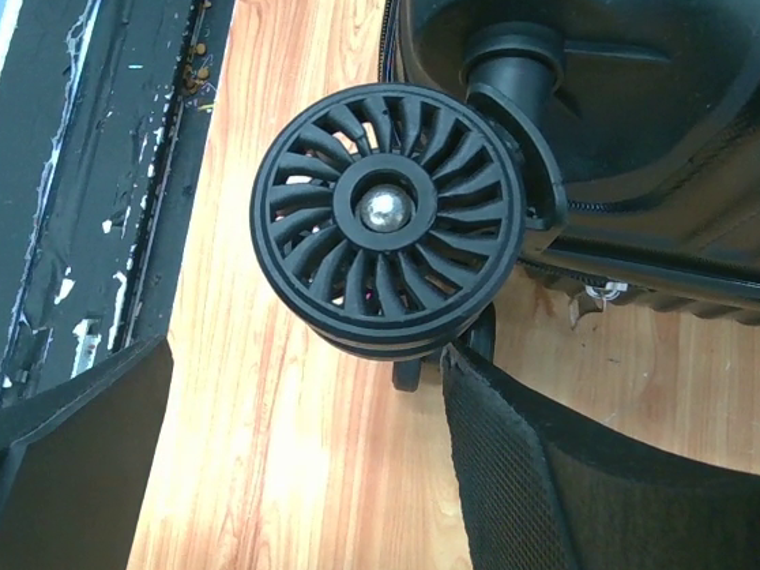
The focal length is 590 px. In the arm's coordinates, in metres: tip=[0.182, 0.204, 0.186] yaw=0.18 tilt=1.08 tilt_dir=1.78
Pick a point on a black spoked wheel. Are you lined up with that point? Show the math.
Black spoked wheel: pixel (387, 218)
Spot straight below the gripper: (333, 380)
Error right in the image ~ 0.021 m
Error up in the image ~ 0.022 m
Image right, in the arm's axes = (cos(yaw), sin(yaw)) = (cos(0.18), sin(0.18)) = (0.984, 0.179)
Image up, in the arm's axes = (-sin(yaw), cos(yaw)) = (-0.179, 0.984)
Move = error right * image right + error up * image up = 0.021 * (0.984, 0.179) + 0.022 * (-0.179, 0.984) = (0.017, 0.025) m
Target = tip + move = (0.182, 0.204) + (0.017, 0.025) = (0.199, 0.229) m
Distance to move = sqrt(0.017**2 + 0.025**2) = 0.030 m
Lined up (within 0.02 m)? 0.030 >= 0.02, so no
